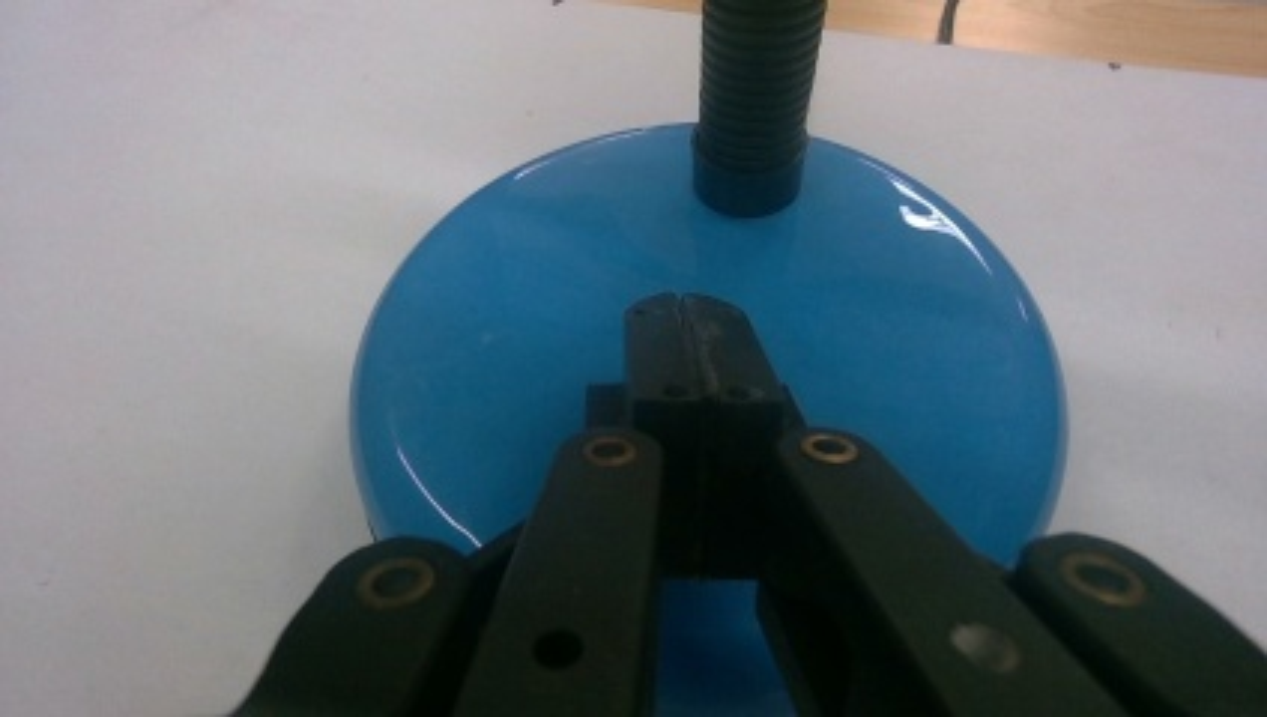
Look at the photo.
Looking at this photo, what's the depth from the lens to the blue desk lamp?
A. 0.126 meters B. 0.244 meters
A. 0.126 meters
